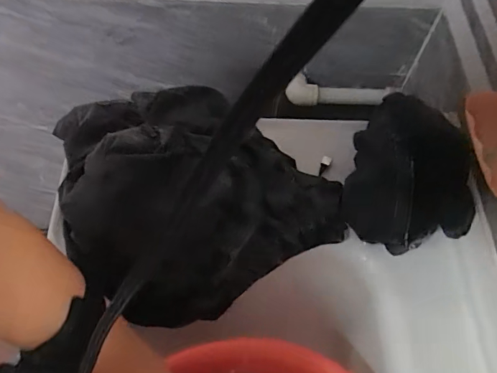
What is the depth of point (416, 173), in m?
0.420
